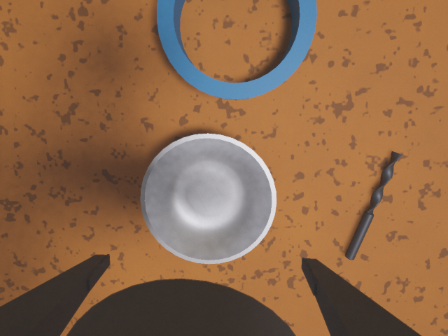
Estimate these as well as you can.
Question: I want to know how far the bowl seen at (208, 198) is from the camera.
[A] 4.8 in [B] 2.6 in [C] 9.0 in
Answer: C

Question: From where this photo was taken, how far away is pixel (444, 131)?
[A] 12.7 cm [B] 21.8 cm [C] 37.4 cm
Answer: B

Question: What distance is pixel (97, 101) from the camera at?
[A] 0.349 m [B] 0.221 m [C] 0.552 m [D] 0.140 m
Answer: B

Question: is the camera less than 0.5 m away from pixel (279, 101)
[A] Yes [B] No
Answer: A

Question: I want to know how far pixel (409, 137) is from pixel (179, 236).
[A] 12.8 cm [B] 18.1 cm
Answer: B

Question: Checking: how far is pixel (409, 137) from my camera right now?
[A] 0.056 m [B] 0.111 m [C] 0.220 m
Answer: C

